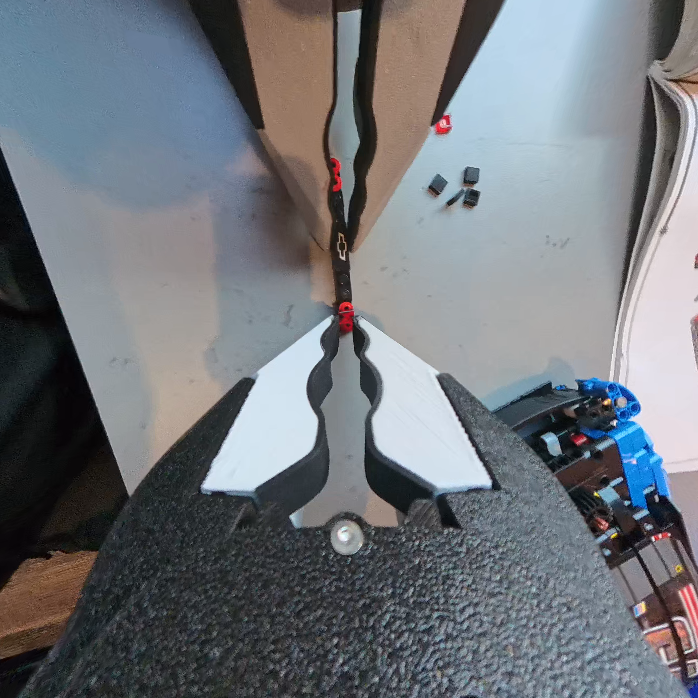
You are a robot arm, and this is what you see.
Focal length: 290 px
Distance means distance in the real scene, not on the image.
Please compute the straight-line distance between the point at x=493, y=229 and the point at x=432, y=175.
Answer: 48 millimeters.
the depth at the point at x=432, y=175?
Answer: 165 millimeters.
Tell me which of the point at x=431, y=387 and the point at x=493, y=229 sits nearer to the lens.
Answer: The point at x=431, y=387.
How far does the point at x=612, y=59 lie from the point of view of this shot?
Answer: 175 millimeters.
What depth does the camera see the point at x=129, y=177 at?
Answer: 139 millimeters.
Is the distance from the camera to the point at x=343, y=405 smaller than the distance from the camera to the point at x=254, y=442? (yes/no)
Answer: No.
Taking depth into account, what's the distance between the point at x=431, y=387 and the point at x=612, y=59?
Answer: 241 millimeters.
